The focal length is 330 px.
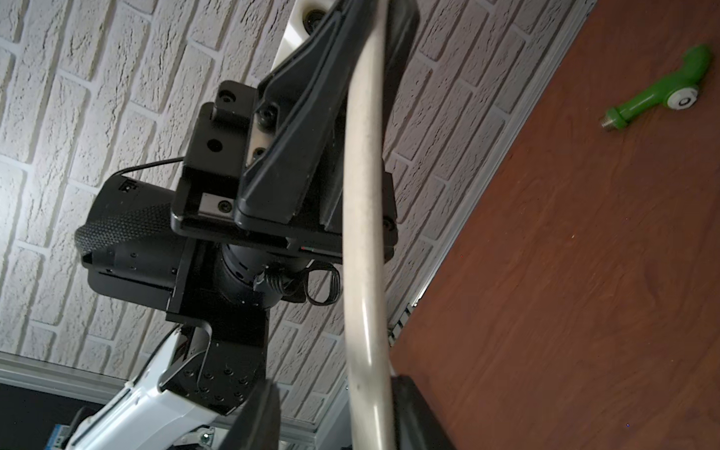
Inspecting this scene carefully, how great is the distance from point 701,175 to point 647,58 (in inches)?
6.82

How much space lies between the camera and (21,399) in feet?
1.924

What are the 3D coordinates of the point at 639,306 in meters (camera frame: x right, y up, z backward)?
(0.276, -0.075, -0.353)

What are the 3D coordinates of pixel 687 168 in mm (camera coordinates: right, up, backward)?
(331, 55, -358)

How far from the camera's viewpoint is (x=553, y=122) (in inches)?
20.47

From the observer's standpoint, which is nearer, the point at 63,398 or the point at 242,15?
the point at 242,15

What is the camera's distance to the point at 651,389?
0.324 meters

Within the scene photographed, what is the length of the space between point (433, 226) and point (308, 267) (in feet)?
1.636

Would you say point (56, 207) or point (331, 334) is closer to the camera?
point (56, 207)

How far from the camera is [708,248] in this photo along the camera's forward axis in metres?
0.324

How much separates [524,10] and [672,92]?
29.4 centimetres

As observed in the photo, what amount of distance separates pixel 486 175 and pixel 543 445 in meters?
0.397

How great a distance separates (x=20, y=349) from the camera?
564mm

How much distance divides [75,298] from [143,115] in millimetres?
328

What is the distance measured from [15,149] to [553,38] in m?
0.887

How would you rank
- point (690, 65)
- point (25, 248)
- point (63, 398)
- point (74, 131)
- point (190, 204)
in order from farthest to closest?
point (63, 398) > point (25, 248) > point (74, 131) > point (690, 65) > point (190, 204)

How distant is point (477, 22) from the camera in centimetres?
56.0

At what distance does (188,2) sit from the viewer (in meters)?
0.447

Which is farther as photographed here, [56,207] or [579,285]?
[56,207]

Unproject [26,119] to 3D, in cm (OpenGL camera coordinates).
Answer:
(-48.5, 14.3, -44.6)

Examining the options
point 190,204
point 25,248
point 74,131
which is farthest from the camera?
point 25,248

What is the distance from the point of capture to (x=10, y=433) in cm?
59.8

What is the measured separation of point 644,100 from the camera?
399mm
